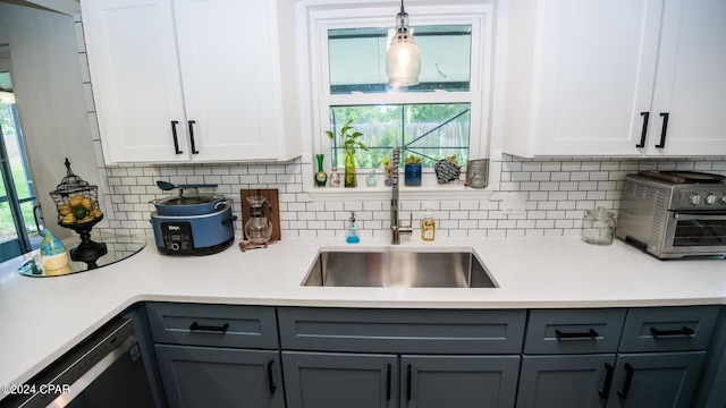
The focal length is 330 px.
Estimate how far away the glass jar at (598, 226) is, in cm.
173.4
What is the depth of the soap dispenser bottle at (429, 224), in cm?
180.0
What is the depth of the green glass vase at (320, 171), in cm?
185.4
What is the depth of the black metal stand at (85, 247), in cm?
161.3
